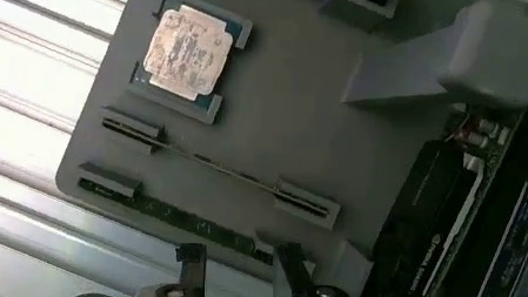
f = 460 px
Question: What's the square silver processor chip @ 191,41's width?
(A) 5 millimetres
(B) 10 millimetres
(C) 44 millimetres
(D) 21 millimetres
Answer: C

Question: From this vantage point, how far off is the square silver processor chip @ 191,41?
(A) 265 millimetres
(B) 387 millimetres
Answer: A

